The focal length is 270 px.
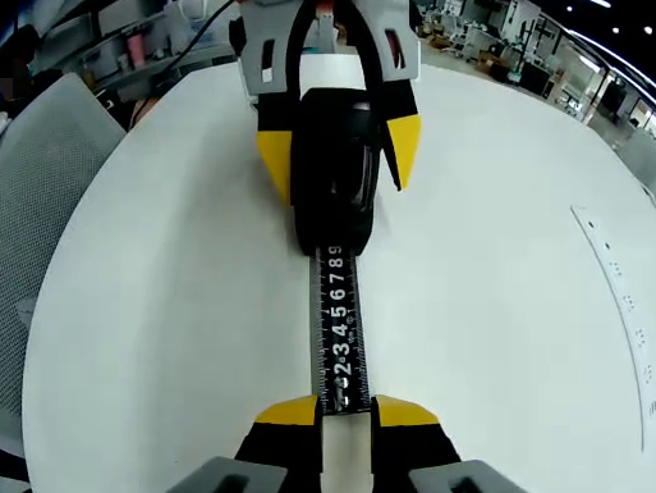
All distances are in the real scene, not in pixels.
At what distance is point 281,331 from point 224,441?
71 mm

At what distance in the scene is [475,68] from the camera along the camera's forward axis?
3230 millimetres

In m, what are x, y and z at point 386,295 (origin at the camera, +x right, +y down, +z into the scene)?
(0.035, 0.029, 0.157)

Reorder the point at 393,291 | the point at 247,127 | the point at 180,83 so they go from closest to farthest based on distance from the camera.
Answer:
the point at 393,291 < the point at 247,127 < the point at 180,83

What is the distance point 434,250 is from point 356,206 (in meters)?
0.073

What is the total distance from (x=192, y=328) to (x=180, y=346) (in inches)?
0.52

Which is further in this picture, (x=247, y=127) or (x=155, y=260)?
(x=247, y=127)

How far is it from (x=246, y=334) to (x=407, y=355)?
3.57 inches

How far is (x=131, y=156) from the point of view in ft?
0.833

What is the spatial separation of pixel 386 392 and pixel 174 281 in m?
0.148

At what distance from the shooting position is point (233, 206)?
0.197 m

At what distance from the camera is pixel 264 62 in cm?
12.9

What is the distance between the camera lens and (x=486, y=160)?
0.253 m

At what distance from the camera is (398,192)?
0.209 metres

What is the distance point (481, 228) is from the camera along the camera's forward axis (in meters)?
0.192

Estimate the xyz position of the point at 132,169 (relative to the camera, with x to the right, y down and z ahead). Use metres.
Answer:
(-0.220, -0.091, 0.237)

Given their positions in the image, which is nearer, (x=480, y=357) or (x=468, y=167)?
(x=480, y=357)

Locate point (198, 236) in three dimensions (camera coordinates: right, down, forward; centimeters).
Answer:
(-9.4, -0.9, 18.1)

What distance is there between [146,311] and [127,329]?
0.066ft

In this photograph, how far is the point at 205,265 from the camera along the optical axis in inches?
6.58

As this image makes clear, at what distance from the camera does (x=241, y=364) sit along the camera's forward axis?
0.431 ft

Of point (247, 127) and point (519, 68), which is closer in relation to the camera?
point (247, 127)

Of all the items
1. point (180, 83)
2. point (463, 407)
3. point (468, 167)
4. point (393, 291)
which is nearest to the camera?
point (463, 407)
